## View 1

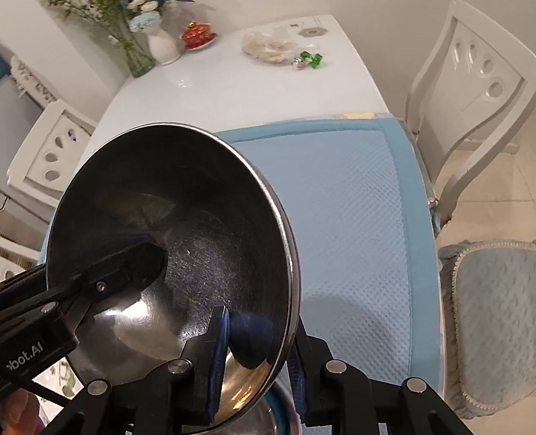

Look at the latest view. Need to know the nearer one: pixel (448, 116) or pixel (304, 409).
Pixel (304, 409) is closer to the camera.

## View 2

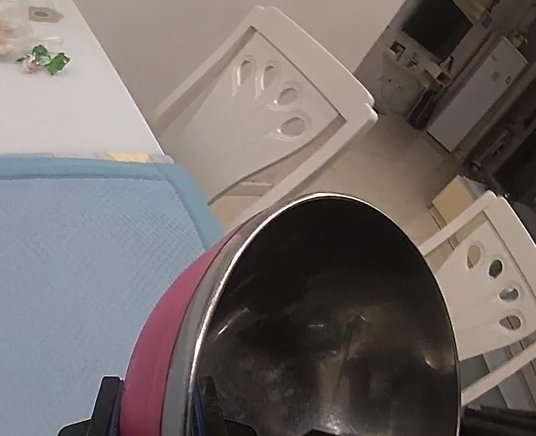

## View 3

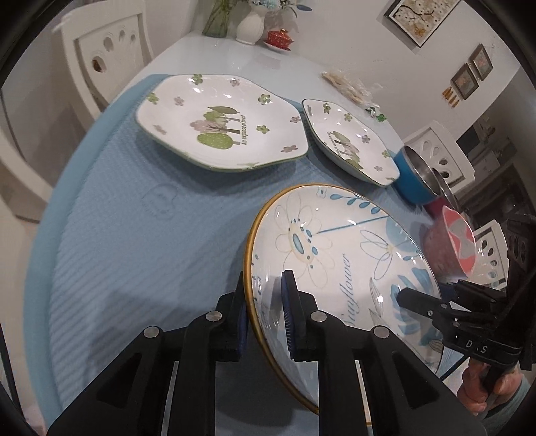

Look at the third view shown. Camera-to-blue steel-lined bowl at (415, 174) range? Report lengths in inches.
The depth is 10.5 inches.

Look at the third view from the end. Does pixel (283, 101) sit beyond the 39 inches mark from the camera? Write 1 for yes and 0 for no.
0

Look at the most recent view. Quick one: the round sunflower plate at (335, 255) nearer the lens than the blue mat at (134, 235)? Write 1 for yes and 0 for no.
0

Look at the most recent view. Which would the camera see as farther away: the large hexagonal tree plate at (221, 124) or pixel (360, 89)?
Probably pixel (360, 89).

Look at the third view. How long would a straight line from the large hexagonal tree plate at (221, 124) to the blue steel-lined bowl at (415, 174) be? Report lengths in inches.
That's roughly 12.0 inches.

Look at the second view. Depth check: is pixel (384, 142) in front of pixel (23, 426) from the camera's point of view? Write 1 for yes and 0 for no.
0

